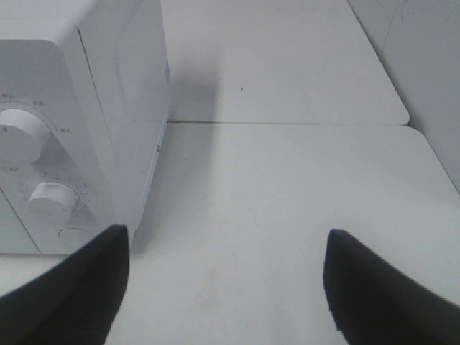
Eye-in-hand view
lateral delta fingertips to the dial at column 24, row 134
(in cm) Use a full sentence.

For the fingers to line up with the dial at column 24, row 134, the hand should shift 13.8 cm left.

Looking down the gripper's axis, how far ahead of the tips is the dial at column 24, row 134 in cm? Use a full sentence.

Projected onto the approach axis, the distance from the fingertips to the dial at column 24, row 134 comes to 13.9 cm.

